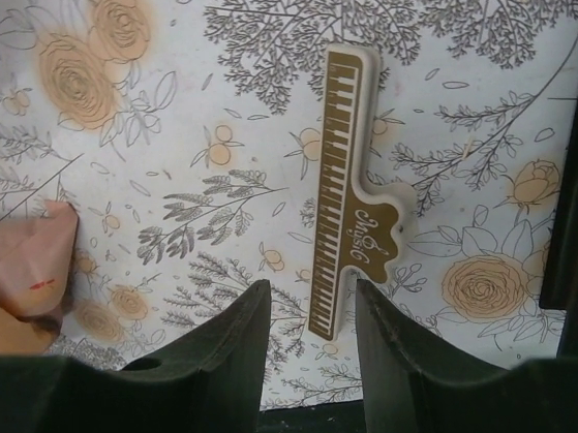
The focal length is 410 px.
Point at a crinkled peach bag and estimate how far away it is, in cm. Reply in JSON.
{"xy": [28, 251], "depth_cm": 23.0}
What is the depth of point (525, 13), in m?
0.136
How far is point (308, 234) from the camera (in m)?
0.205
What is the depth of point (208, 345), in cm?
8.6
